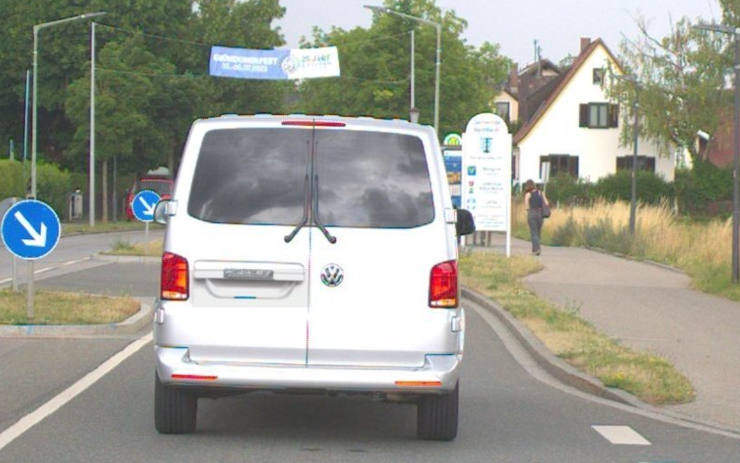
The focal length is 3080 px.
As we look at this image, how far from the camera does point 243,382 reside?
58.6 feet

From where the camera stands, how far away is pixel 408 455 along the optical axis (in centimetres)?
1782

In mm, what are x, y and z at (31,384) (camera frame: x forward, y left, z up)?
(22783, 2506, -1120)

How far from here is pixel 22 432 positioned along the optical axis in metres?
18.5

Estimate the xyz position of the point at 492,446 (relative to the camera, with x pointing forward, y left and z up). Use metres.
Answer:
(18.64, -0.74, -1.29)

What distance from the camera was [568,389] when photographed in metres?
24.3

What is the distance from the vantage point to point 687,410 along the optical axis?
73.0 feet

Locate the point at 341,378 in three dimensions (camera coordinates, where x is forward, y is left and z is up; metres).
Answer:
(17.72, 0.17, -0.84)

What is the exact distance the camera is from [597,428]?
66.8 ft

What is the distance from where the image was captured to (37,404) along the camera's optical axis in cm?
2088

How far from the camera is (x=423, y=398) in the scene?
59.5ft

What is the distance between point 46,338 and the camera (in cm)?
2941
